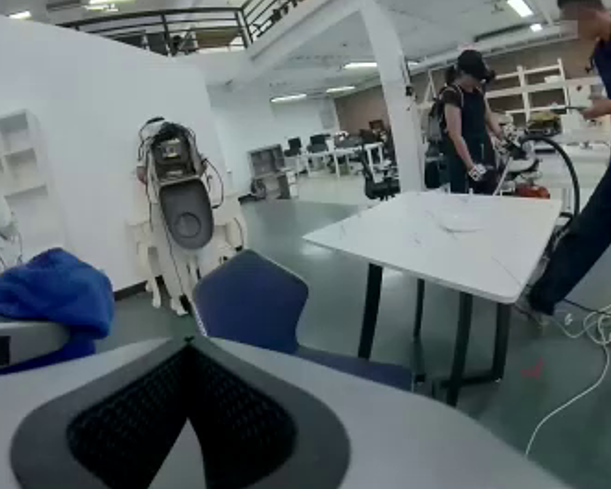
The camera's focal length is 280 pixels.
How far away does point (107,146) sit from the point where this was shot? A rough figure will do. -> Roughly 1.9 m.
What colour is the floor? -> Dark green-grey
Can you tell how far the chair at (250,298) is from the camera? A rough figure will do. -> Maybe 0.8 m.
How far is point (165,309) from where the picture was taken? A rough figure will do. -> 2.1 m or so.
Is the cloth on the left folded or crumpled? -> Crumpled
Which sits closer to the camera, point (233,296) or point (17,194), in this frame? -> Point (233,296), it seems.
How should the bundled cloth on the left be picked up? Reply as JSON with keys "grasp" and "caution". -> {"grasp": "pinch a raised fold from above and lift slowly", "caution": "let the loose fabric hang free so it does not snag"}
